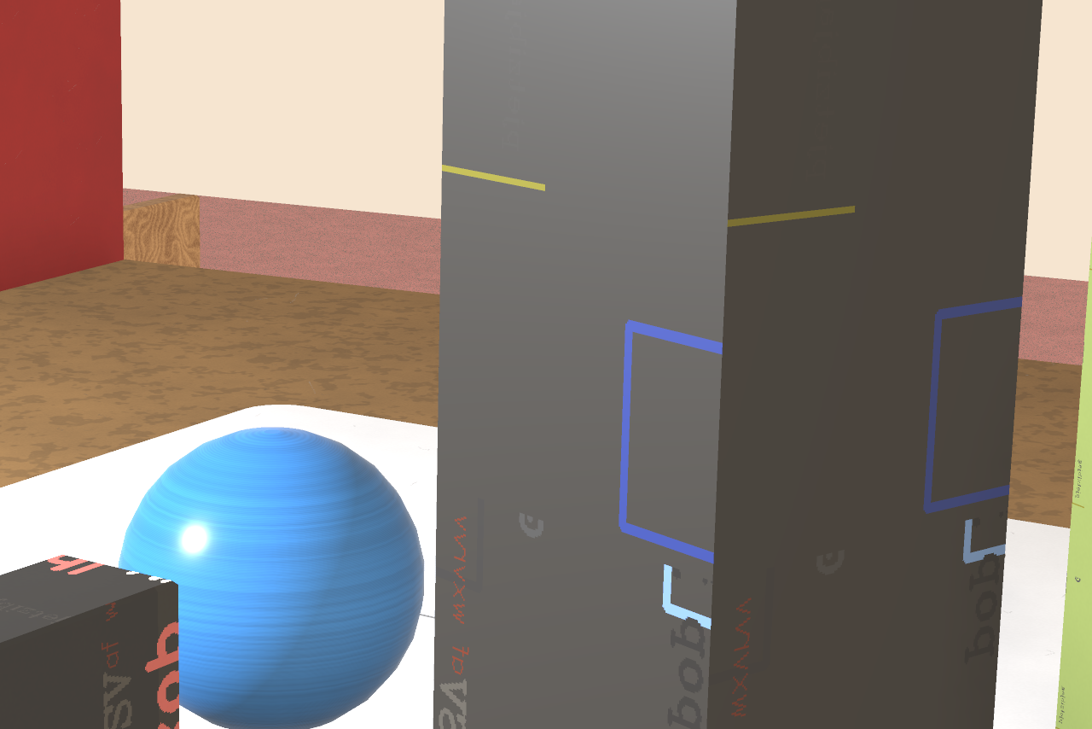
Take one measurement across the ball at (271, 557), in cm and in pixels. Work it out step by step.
Physical span ≈ 6.8 cm
Endpoints: (218, 438), (342, 715)
Span in the image = sqrt((342 - 218)^2 + (715 - 438)^2) = 303 px
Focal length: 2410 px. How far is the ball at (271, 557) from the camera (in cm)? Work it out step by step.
Distance from the camera = focal length * physical span / span in the image = 2410 * 6.8 / 303 = 54.1 cm
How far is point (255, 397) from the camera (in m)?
0.896
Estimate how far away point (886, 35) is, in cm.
36.0
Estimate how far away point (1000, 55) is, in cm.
37.8
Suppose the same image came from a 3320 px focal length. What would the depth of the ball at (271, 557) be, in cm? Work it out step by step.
Distance from the camera = focal length * physical span / span in the image = 3320 * 6.8 / 303 = 74.5 cm
